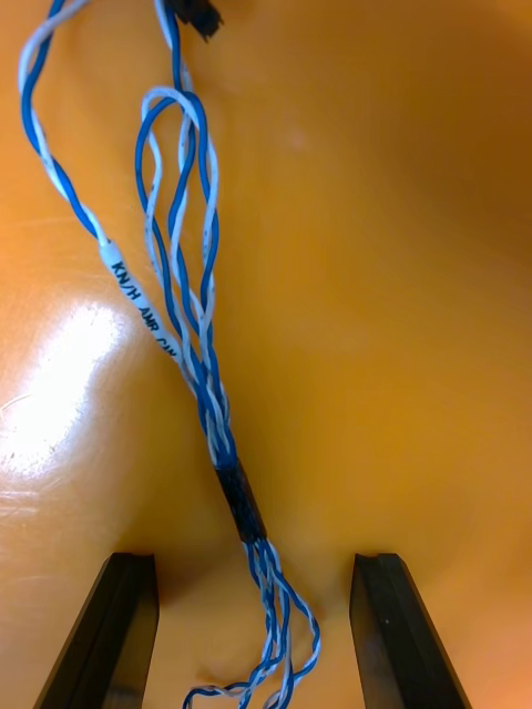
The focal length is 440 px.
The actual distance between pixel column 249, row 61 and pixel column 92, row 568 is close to 10.7 cm.
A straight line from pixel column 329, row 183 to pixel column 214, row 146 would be 2.0 cm long.
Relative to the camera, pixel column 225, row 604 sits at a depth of 10.4 cm.
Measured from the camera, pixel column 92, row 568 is 10.0 cm away.
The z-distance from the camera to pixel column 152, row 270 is 7.6 cm.
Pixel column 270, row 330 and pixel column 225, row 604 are 6.9 cm apart.
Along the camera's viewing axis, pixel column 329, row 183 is 7.2 cm out.
